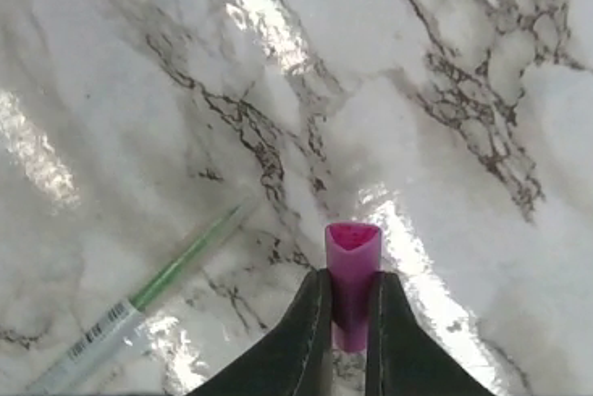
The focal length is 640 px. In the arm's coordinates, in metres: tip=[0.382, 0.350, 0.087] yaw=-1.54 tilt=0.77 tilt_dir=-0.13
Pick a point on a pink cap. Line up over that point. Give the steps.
Pink cap: at (353, 246)
Where the gripper would land: (333, 237)
Offset right in the image: about -0.002 m
Offset up in the image: about 0.011 m
Image right, in the arm's axes = (cos(yaw), sin(yaw)) = (cos(-1.54), sin(-1.54)) = (0.031, -1.000)
Image up, in the arm's axes = (-sin(yaw), cos(yaw)) = (1.000, 0.031)
Move = offset right * image right + offset up * image up = -0.002 * (0.031, -1.000) + 0.011 * (1.000, 0.031) = (0.011, 0.002) m
New position = tip + move = (0.382, 0.350) + (0.011, 0.002) = (0.393, 0.352) m
Distance to move = sqrt(0.011^2 + 0.002^2) = 0.011 m
Lined up before the move (within 0.02 m)? 0.011 < 0.02, so yes
